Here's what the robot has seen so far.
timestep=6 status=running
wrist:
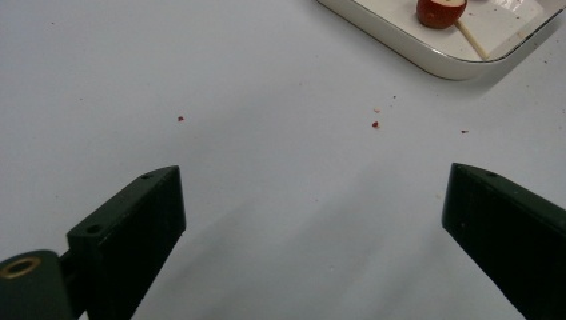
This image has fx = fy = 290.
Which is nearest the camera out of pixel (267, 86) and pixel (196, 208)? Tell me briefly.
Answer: Looks like pixel (196, 208).
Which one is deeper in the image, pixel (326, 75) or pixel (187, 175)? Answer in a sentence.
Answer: It would be pixel (326, 75).
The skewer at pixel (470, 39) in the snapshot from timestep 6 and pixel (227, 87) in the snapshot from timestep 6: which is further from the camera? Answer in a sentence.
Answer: The skewer at pixel (470, 39) in the snapshot from timestep 6 lies farther out.
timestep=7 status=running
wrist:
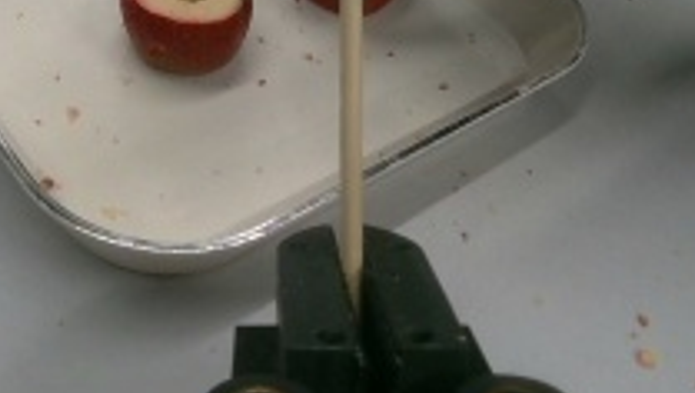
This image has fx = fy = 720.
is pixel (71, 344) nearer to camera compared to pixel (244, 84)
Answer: yes
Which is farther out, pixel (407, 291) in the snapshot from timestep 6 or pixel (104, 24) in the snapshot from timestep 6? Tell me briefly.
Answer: pixel (104, 24) in the snapshot from timestep 6
